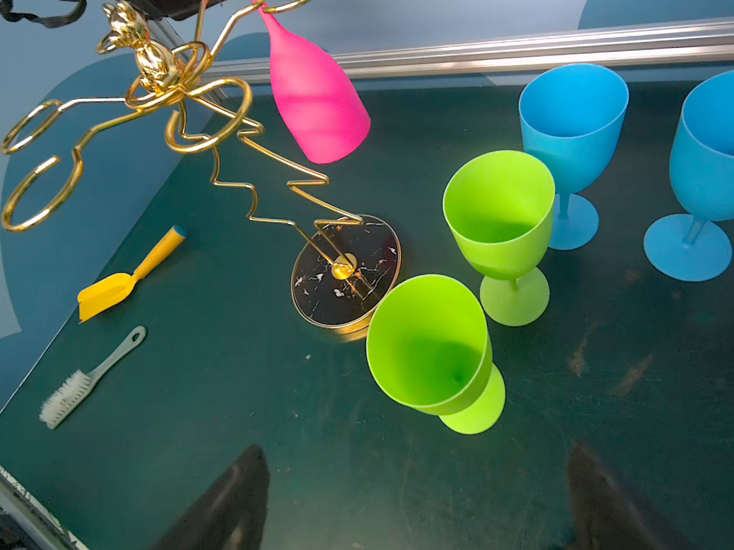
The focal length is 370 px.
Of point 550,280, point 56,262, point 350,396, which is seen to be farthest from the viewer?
point 56,262

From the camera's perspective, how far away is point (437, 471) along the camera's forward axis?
1.173ft

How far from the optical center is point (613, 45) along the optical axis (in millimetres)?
401

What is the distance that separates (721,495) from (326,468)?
13.49 inches

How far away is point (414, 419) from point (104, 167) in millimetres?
754

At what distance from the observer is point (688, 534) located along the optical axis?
0.263 meters

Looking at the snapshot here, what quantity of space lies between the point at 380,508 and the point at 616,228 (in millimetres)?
367

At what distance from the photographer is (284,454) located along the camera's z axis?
17.03 inches

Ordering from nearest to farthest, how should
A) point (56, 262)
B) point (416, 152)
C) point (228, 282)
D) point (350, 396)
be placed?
point (350, 396) → point (416, 152) → point (228, 282) → point (56, 262)

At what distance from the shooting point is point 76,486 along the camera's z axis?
538 mm

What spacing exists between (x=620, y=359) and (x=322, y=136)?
362mm

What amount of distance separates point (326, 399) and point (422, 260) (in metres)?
0.192

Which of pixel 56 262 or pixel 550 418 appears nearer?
pixel 550 418

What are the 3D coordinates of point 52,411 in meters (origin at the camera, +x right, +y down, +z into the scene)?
(-0.439, 0.179, 0.596)

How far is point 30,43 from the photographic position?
0.652 metres

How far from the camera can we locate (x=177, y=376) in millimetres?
552

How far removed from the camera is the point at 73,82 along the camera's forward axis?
0.707m

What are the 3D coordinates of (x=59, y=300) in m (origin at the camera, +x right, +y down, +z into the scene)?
(-0.558, 0.040, 0.759)

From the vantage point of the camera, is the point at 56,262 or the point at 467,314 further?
the point at 56,262

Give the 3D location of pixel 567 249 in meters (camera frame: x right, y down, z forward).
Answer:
(0.229, -0.028, 0.394)

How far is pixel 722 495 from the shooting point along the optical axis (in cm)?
26.2

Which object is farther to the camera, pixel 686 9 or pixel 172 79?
pixel 686 9

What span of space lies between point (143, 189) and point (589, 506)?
0.942 metres
